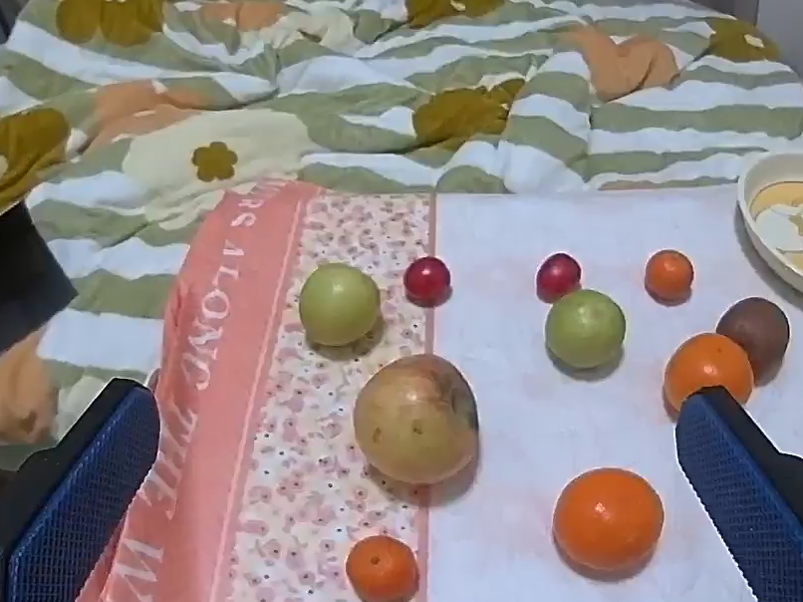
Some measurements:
After a left-right flip of the image, is the green fruit at (583, 323) to the right or left of the big yellow-tan round fruit at (416, 427)? Left
If this photo were rotated 90 degrees clockwise, would the green fruit at (583, 323) be above or below the big yellow-tan round fruit at (416, 427)? Below
If the photo is rotated 90 degrees clockwise, which ends up farther left: the green fruit at (583, 323) or the big yellow-tan round fruit at (416, 427)? The big yellow-tan round fruit
